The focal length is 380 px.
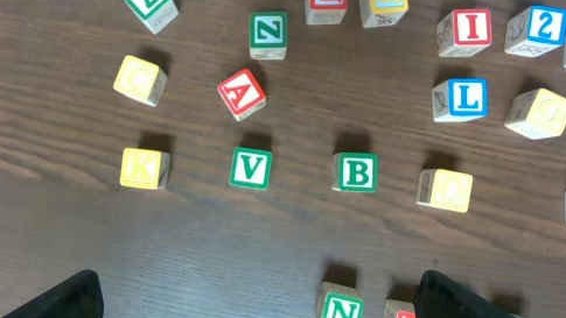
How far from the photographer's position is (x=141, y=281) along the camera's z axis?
31.5cm

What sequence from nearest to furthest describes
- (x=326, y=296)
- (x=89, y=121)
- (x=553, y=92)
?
(x=326, y=296) → (x=89, y=121) → (x=553, y=92)

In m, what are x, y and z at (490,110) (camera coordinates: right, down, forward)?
(0.179, -0.042, 0.340)

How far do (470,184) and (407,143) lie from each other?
5.9 cm

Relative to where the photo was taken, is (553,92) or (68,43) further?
(553,92)

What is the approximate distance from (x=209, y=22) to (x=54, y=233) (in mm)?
229

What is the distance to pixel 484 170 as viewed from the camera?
1.107ft

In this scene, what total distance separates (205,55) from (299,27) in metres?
0.086

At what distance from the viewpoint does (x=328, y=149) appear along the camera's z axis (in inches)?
13.01

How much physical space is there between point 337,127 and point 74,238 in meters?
0.247

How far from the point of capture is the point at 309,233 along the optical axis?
326mm

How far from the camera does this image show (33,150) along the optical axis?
316mm

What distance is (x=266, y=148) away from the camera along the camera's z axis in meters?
0.327

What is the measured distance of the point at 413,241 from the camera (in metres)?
0.331

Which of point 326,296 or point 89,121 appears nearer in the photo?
point 326,296

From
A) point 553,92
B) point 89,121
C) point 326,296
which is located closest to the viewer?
point 326,296

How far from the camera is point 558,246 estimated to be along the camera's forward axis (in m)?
0.337

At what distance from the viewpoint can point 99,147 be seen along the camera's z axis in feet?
1.047

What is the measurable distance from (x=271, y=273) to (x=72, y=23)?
0.281 meters

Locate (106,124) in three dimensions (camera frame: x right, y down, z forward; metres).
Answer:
(-0.154, -0.031, 0.321)

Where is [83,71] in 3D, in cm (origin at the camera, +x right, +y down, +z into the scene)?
(-17.7, -7.8, 32.2)

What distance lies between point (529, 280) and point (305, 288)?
19.0 cm

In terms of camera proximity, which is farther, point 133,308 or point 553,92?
point 553,92
